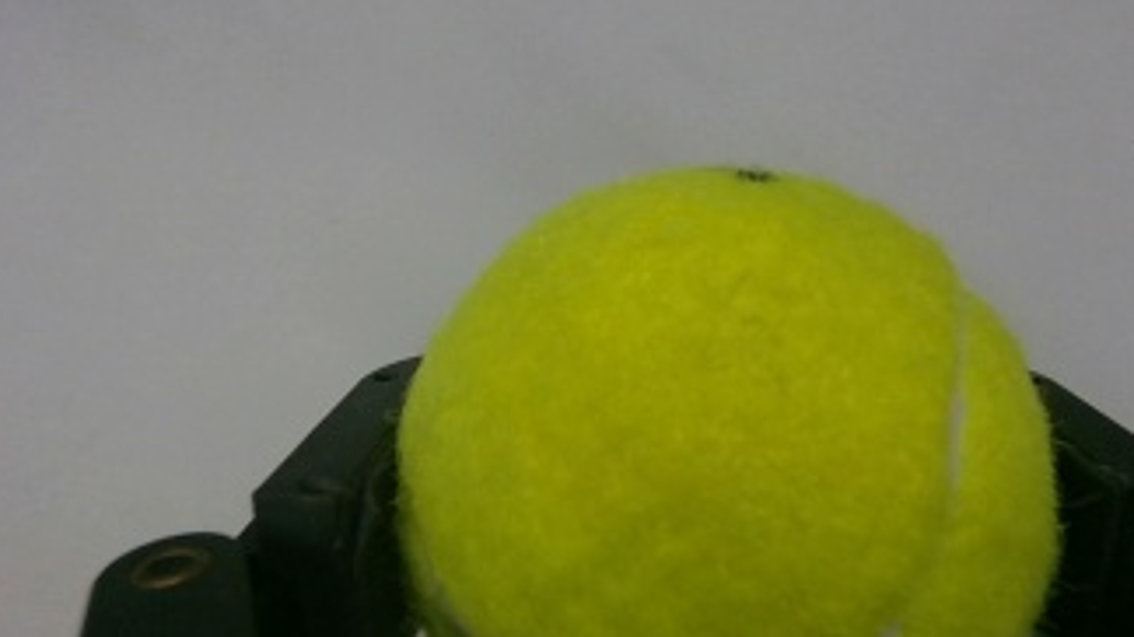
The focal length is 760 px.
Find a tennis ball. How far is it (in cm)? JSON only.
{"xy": [726, 488], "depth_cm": 5.9}
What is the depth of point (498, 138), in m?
0.211
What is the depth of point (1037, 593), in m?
0.067
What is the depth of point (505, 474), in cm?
6.3
